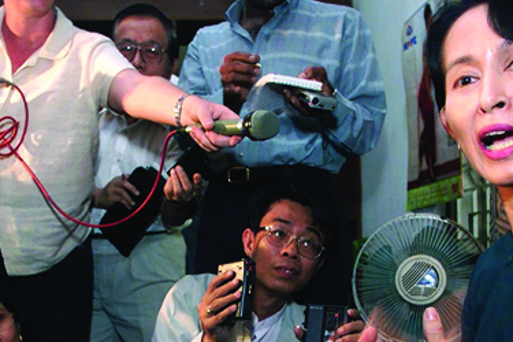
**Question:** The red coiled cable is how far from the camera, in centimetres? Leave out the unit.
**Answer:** 226

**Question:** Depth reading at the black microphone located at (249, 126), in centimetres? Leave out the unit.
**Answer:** 186

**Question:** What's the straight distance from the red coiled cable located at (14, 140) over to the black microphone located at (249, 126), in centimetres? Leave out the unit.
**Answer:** 71

